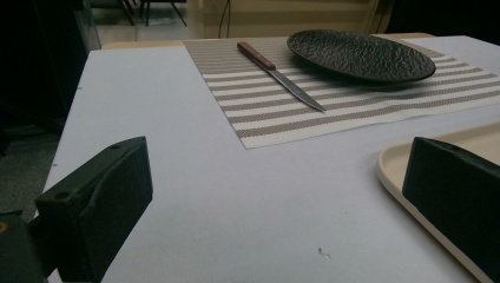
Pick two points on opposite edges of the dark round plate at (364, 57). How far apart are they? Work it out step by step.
True span ≈ 20.1 cm
Edges: (287, 41), (434, 71)
Span in the image = √((434 − 287)² + (71 − 41)²) = 150 px
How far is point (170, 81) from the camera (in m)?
0.30
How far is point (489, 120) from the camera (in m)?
0.29
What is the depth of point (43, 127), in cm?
112.7
